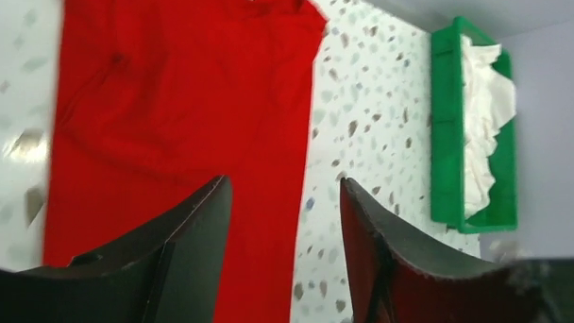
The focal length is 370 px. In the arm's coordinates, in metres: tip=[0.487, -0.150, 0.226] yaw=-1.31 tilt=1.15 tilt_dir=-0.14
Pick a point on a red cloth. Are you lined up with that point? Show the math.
Red cloth: pixel (186, 75)
Spot straight below the gripper: (126, 182)
Error right in the image ≈ 0.047 m
Error up in the image ≈ 0.101 m
Image right, in the arm's axes = (cos(yaw), sin(yaw)) = (cos(-1.31), sin(-1.31)) = (0.258, -0.966)
Image up, in the arm's axes = (-sin(yaw), cos(yaw)) = (0.966, 0.258)
Move = error right * image right + error up * image up = 0.047 * (0.258, -0.966) + 0.101 * (0.966, 0.258) = (0.110, -0.019) m
New position = tip + move = (0.487, -0.150) + (0.110, -0.019) = (0.597, -0.169) m
Length of the move = sqrt(0.110^2 + (-0.019)^2) = 0.112 m
Lined up (within 0.02 m)? 0.112 >= 0.02, so no
